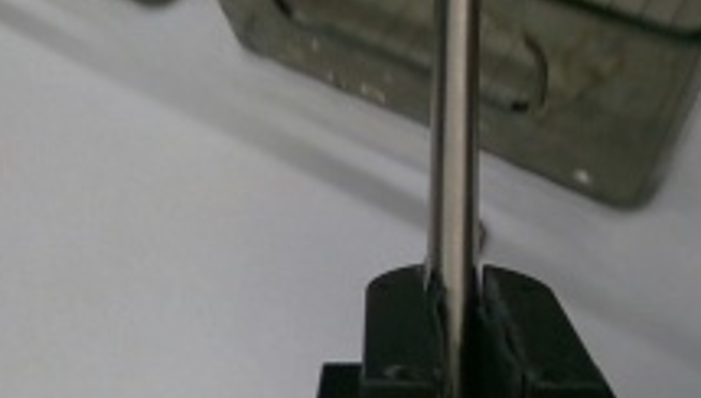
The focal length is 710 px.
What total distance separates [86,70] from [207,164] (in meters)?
0.065

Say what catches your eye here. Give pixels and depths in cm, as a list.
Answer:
- thin silver metal knife [448, 109]: 9.8 cm

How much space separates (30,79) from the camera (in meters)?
0.266

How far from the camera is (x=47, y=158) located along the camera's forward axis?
0.813 ft

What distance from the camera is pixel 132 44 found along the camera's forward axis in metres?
0.264

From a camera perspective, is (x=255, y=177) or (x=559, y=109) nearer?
(x=559, y=109)

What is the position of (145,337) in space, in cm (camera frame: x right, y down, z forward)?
(-6.1, 4.2, 21.0)

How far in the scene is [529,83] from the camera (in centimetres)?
17.3

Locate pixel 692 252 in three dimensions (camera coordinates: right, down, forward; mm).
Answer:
(95, 15, 191)

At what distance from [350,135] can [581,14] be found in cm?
9.7

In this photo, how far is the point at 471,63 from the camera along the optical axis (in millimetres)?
99

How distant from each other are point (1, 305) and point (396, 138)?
0.443 feet

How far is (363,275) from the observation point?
0.675 ft

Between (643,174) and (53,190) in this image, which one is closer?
(643,174)

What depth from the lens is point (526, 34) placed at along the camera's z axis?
15.9 centimetres

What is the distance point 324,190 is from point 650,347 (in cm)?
10.5

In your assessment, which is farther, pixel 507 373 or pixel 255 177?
pixel 255 177

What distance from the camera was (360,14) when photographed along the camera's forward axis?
7.62 inches
